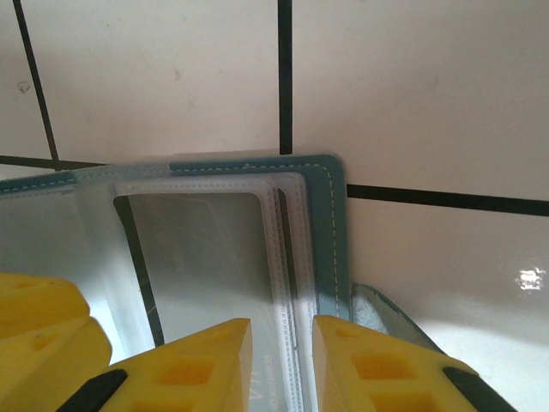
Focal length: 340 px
**Along the viewing direction, how far away is point (118, 92)?**
About 11.5 cm.

**Between point (111, 221) and point (518, 60), what's closest to the camera?**
Point (518, 60).

**Is point (87, 34) nearer the camera than point (539, 269), or is it the reverse?**
Point (539, 269).

**Estimate depth: point (231, 348).**
About 7.2 cm.

